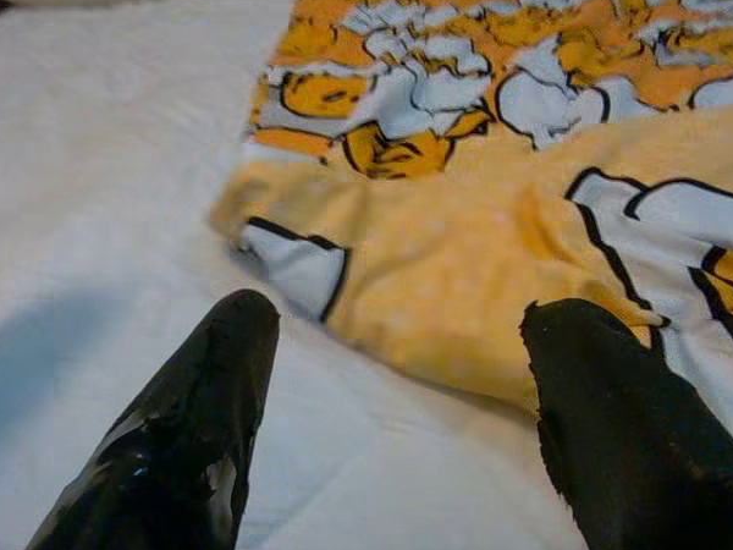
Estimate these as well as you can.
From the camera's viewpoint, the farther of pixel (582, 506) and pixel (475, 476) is pixel (475, 476).
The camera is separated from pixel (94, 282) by 338 mm.
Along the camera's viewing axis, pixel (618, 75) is 501 mm out.
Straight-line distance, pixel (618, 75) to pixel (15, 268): 569 mm.
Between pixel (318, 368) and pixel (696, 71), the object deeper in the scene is pixel (696, 71).
